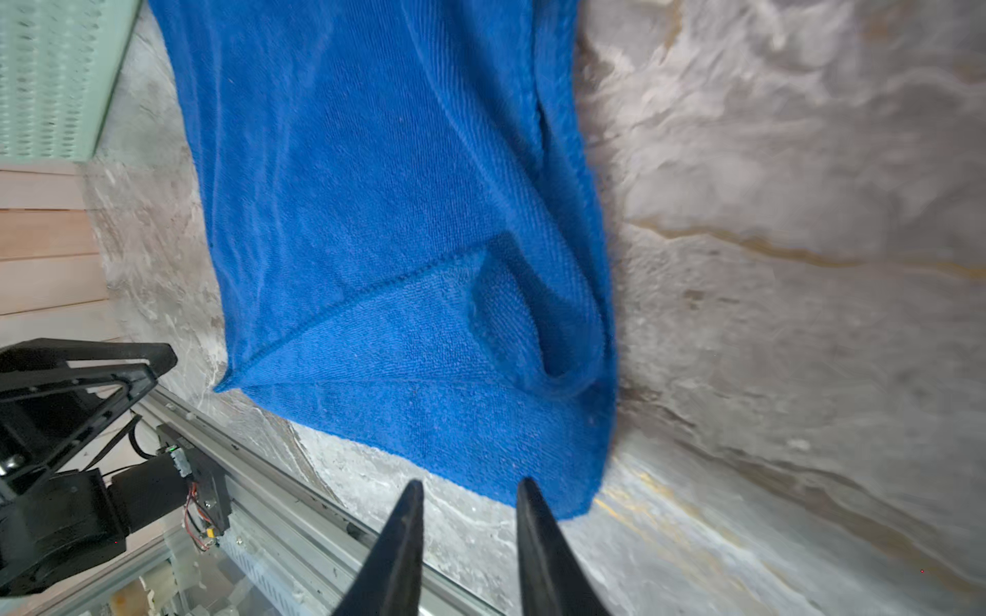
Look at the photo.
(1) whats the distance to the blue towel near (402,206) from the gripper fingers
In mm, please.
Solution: 96 millimeters
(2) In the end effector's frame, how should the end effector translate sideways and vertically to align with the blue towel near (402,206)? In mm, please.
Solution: 24 millimeters to the left, then 59 millimeters up
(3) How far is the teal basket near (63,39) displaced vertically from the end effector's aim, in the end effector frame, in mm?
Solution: 137 millimeters up
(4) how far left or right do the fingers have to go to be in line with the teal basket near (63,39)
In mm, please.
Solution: 304 millimeters to the left
